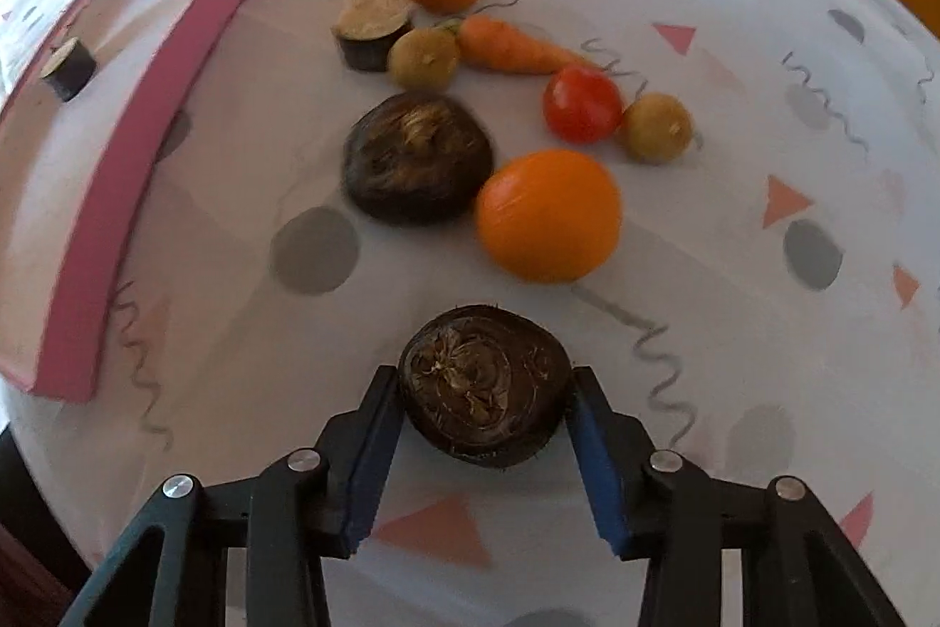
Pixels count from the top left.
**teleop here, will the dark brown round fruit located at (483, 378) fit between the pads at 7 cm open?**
Yes.

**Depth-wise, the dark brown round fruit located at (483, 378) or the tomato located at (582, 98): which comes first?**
dark brown round fruit

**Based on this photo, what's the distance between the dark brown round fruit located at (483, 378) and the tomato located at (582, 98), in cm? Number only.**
9.6

